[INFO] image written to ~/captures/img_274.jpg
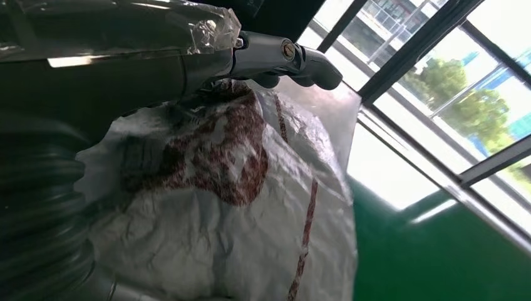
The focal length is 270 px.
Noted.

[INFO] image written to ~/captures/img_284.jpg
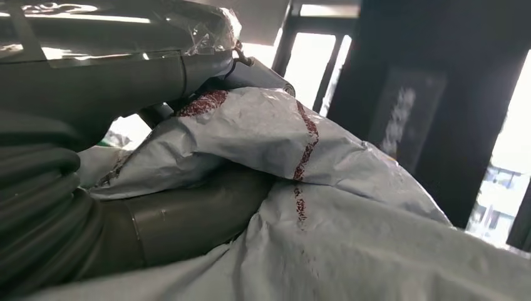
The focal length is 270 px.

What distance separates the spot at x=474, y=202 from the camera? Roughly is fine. About 23cm
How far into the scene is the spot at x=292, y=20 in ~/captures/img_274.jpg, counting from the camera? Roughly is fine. About 32cm
